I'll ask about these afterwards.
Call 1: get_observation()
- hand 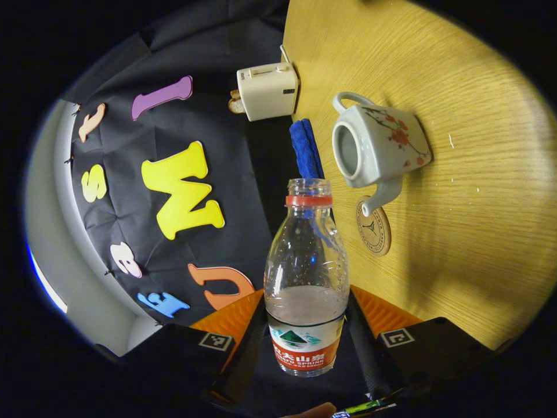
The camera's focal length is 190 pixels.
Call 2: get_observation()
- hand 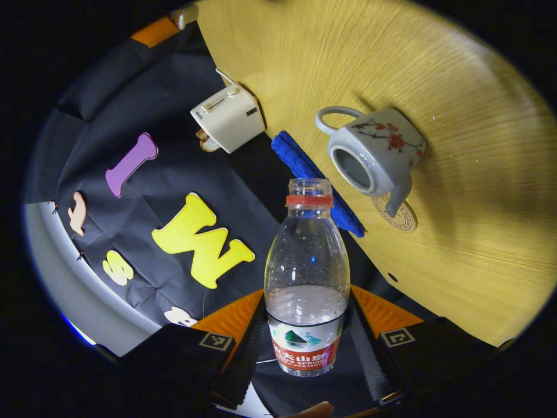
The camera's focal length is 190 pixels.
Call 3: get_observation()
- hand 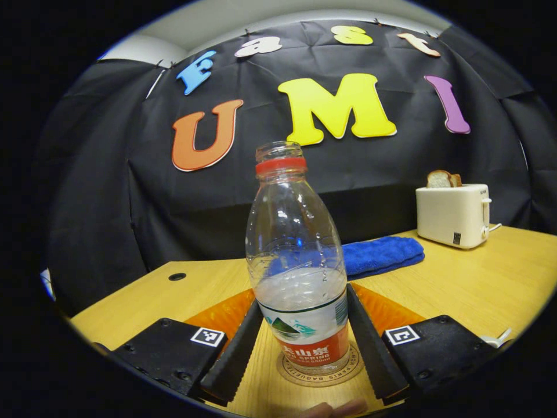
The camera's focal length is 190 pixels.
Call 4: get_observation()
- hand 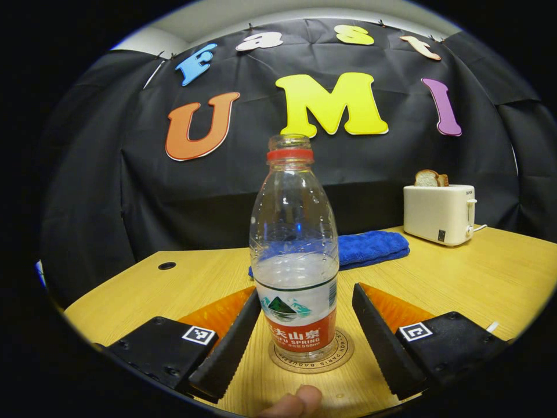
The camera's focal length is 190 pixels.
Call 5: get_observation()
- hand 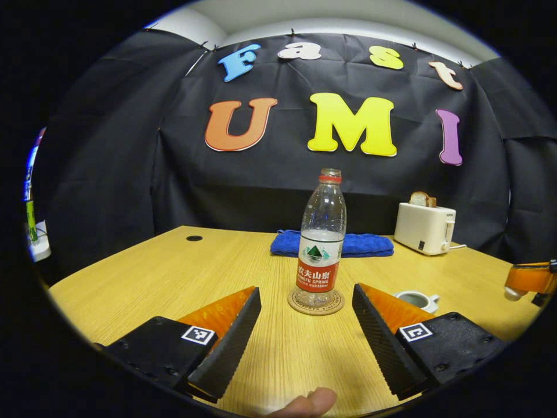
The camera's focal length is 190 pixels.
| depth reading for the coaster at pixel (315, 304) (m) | 0.219 |
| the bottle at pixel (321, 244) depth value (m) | 0.212 |
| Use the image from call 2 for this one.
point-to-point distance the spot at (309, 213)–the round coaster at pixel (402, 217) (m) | 0.215 |
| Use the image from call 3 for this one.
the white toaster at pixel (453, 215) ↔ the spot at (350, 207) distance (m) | 0.262 |
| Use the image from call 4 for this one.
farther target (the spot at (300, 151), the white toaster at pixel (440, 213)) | white toaster at pixel (440, 213) |
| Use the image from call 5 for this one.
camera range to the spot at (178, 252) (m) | 0.402 |
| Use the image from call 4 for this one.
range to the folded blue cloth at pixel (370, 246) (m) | 0.313 |
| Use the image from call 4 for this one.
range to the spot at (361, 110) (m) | 0.447 |
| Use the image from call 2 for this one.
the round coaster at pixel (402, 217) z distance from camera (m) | 0.235 |
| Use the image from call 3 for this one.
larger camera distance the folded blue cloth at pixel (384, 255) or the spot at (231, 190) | spot at (231, 190) |
